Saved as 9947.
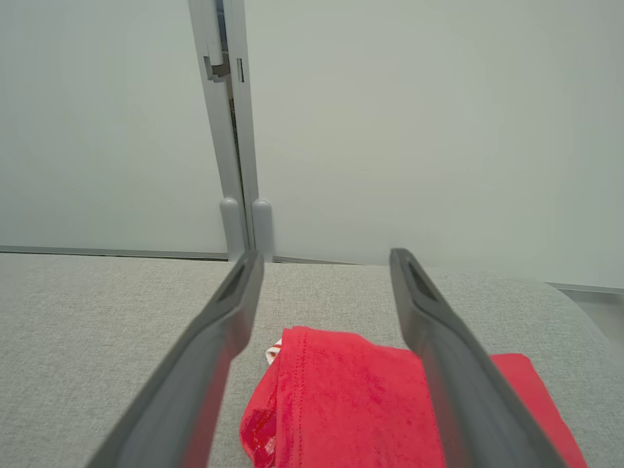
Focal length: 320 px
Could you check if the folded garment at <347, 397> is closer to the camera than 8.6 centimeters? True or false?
false
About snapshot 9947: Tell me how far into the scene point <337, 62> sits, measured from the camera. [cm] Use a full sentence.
From where the picture was taken, point <337, 62> is about 50.5 centimeters away.
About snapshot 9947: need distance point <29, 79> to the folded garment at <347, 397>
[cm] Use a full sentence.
The direct distance between point <29, 79> and the folded garment at <347, 397> works out to 67.9 centimeters.
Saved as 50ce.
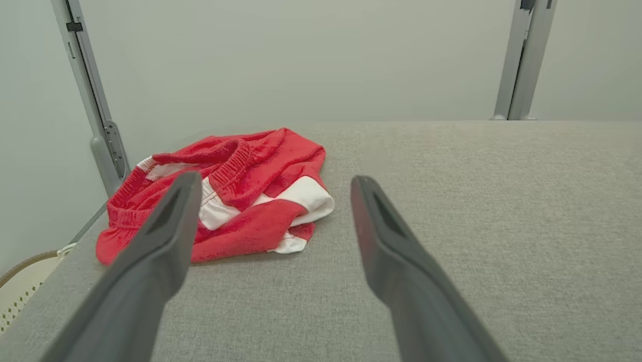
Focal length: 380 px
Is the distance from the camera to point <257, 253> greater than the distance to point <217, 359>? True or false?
true
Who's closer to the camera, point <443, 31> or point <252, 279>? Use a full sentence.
Point <443, 31> and point <252, 279> differ in depth, and the closer of them is point <252, 279>.
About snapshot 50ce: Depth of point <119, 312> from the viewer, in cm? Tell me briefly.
The image puts point <119, 312> at a depth of 6.2 centimeters.
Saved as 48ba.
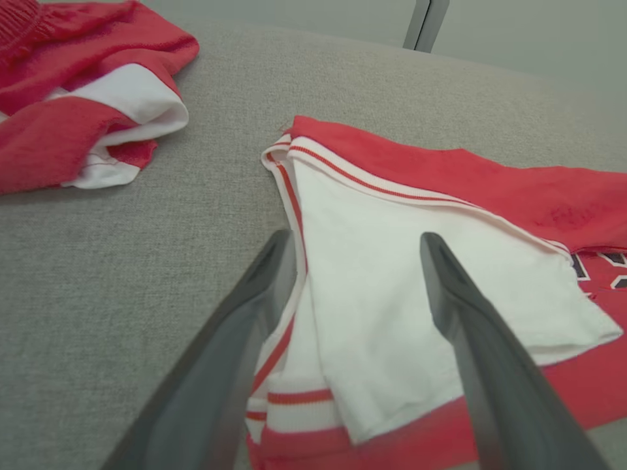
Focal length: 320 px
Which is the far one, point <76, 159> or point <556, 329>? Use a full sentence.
Of point <76, 159> and point <556, 329>, the one sitting further away is point <76, 159>.
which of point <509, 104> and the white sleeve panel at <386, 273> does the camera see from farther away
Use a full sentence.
Seen from the camera, of point <509, 104> and the white sleeve panel at <386, 273> the further one is point <509, 104>.
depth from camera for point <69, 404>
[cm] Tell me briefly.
From the lens, point <69, 404> is about 12.3 centimeters away.
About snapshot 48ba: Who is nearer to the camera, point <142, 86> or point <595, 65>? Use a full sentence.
Of point <142, 86> and point <595, 65>, the shallower in depth is point <142, 86>.
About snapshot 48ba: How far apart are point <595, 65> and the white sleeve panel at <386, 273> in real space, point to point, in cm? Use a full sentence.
As the crow flies, point <595, 65> to the white sleeve panel at <386, 273> is 108.8 centimeters.
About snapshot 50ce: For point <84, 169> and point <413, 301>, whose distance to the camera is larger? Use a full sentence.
Between point <84, 169> and point <413, 301>, the one lying at greater depth is point <84, 169>.
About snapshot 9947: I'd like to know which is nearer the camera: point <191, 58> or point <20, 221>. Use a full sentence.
The nearer to the camera, of point <191, 58> and point <20, 221>, is point <191, 58>.
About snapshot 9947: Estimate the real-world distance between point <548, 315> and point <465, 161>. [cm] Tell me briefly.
The estimated distance from point <465, 161> to point <548, 315> is 36.6 centimeters.
